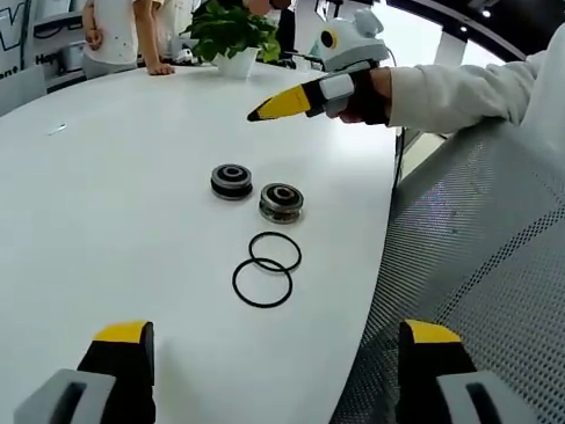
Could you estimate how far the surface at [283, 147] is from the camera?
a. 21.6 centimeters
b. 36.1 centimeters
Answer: b
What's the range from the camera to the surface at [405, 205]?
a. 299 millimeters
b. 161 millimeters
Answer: a
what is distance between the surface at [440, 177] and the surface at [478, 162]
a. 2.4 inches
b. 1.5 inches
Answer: a
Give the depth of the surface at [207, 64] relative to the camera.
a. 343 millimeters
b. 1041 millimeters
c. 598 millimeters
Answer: b
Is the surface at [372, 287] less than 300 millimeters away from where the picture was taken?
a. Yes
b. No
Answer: a
